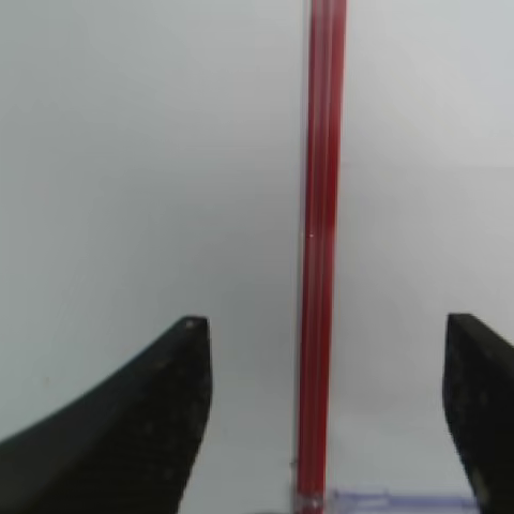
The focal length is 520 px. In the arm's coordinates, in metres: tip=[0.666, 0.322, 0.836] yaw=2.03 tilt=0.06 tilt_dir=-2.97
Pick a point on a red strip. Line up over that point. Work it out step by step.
Red strip: pixel (327, 36)
Where the gripper would land: (322, 261)
Error right in the image ≈ 0.001 m
Error up in the image ≈ 0.071 m
Image right, in the arm's axes = (cos(yaw), sin(yaw)) = (cos(2.03), sin(2.03)) = (-0.443, 0.896)
Image up, in the arm's axes = (-sin(yaw), cos(yaw)) = (-0.896, -0.443)
Move = error right × image right + error up × image up = 0.001 × (-0.443, 0.896) + 0.071 × (-0.896, -0.443) = (-0.064, -0.031) m
New position = tip + move = (0.666, 0.322) + (-0.064, -0.031) = (0.602, 0.291) m
Distance to move = √((-0.064)² + (-0.031)²) = 0.071 m
Lined up before moving (within 0.02 m)? 0.071 ≥ 0.02, so no
